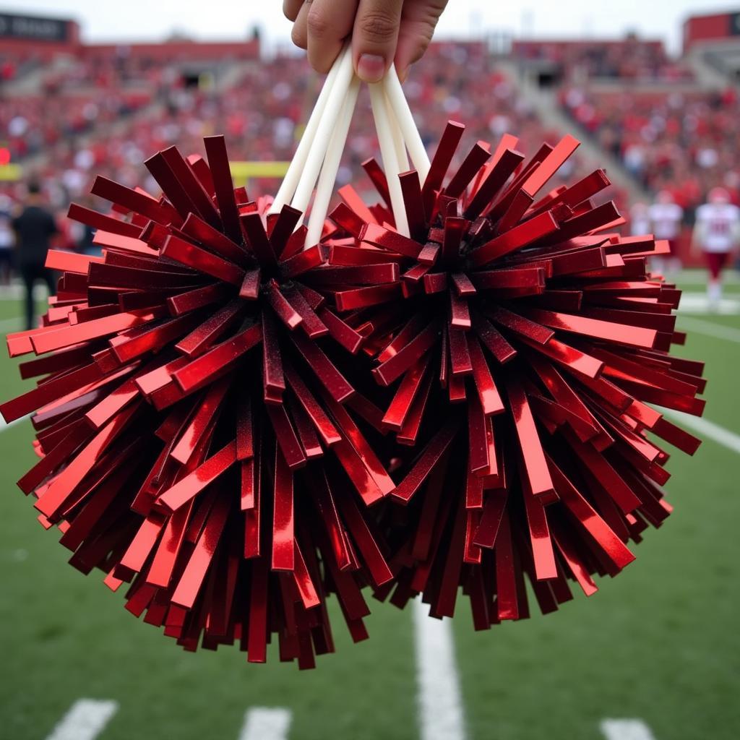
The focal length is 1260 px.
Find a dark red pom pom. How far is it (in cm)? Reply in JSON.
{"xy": [513, 373], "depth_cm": 69.0}
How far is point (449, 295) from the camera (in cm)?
68.8
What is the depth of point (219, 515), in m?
0.680
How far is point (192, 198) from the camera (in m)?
0.690
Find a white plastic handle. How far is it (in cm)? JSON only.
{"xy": [334, 143], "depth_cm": 69.7}
